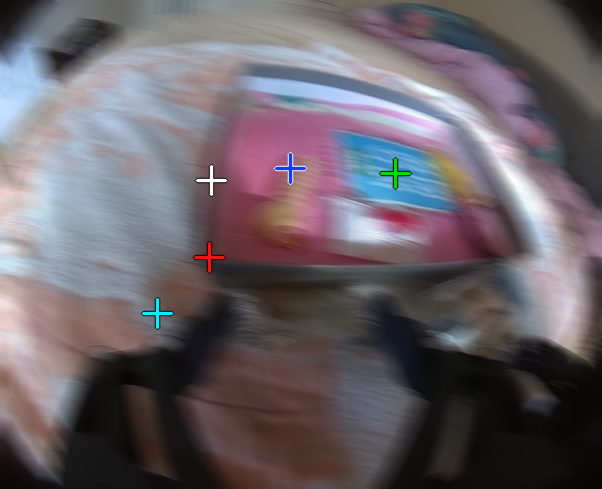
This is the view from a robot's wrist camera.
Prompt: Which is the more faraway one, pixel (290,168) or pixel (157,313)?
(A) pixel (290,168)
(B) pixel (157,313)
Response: A

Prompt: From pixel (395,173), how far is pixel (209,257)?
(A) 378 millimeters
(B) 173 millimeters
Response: B

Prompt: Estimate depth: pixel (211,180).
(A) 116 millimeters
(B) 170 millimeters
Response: A

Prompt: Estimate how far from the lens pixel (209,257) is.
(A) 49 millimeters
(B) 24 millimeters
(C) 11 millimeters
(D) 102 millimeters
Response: D

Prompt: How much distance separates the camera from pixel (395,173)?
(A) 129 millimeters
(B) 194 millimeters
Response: B

